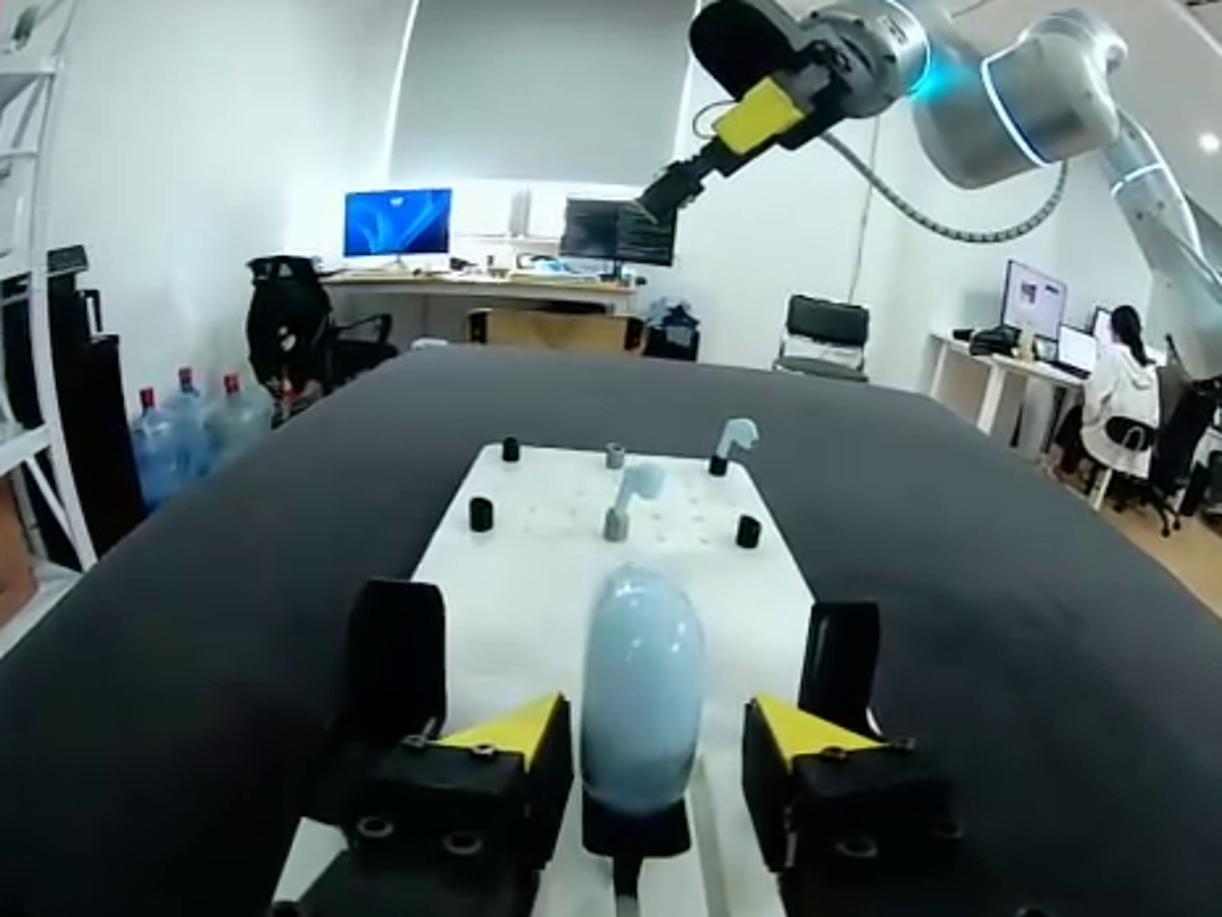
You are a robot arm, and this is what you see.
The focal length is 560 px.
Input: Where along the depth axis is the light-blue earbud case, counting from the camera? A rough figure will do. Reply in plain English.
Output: I'd say 89 mm.
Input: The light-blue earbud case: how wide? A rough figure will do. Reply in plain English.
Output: It's about 21 mm across.
